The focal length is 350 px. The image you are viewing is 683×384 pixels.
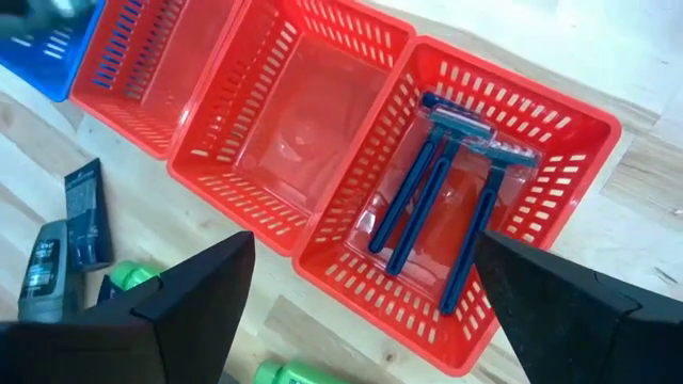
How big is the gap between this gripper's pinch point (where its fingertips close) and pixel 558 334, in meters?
0.052

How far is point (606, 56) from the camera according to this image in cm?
21.3

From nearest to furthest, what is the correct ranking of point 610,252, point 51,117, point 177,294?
point 177,294
point 610,252
point 51,117

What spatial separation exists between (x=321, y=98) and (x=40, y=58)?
0.279 metres

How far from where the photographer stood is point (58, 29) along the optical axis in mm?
324

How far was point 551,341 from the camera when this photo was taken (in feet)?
0.248

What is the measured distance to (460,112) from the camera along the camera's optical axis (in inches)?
8.64

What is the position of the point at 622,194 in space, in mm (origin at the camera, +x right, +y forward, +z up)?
(172, 209, -1)

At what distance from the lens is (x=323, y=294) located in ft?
0.870

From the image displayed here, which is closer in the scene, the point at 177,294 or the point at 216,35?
the point at 177,294

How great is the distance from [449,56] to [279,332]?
0.231 metres

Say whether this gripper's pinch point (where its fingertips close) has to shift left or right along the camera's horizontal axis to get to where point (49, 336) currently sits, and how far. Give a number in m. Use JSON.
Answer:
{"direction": "left", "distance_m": 0.044}

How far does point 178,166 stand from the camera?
24.3 cm

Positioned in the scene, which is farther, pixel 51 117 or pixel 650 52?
pixel 51 117

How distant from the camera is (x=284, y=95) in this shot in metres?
0.275

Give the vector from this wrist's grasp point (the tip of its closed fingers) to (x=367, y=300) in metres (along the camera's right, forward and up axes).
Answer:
(0.006, 0.099, -0.046)

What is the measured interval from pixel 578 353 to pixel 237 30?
240mm

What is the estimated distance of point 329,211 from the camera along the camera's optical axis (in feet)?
0.695

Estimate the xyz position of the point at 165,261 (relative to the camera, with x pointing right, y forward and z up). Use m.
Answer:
(-0.156, 0.309, -0.062)

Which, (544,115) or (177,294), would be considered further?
(544,115)

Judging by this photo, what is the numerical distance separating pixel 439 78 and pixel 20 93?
1.423 feet

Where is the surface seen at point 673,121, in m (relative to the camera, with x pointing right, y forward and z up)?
(0.197, 0.203, 0.042)

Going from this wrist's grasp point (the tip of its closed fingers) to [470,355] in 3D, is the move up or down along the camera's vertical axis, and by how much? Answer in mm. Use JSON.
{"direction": "down", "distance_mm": 66}

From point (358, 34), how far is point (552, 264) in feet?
0.643

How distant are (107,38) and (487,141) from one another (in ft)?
0.962

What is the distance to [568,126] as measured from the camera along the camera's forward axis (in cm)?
18.4

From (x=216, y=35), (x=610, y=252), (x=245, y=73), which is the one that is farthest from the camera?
(x=216, y=35)
